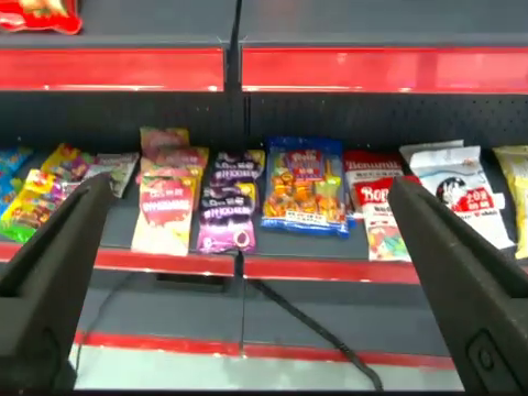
estimated depth of the packets near (226, 198) (cm): 72.0
the packets near (226, 198) aperture needed (cm): 11.3
